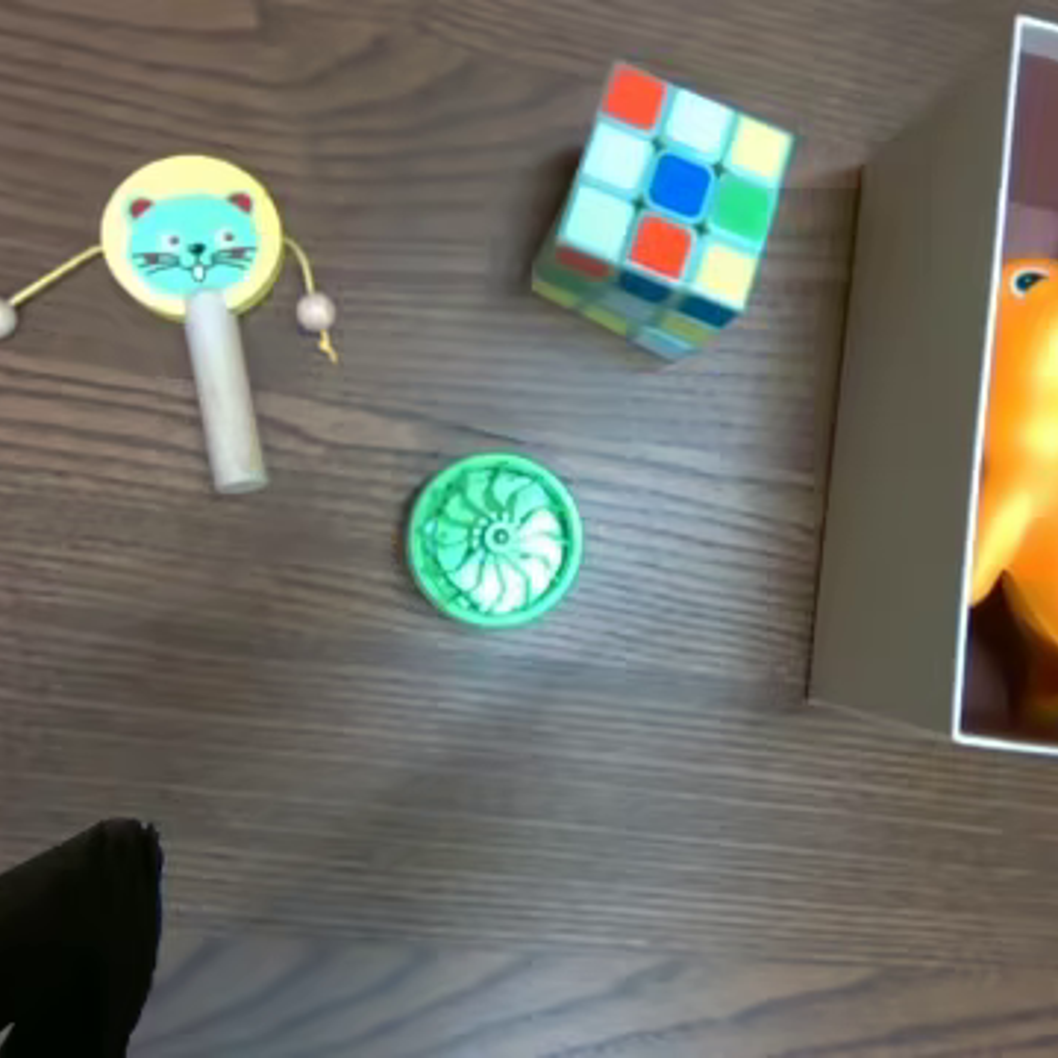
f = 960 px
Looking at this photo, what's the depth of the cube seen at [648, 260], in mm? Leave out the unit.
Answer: 262
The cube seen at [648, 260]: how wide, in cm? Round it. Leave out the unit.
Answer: 6
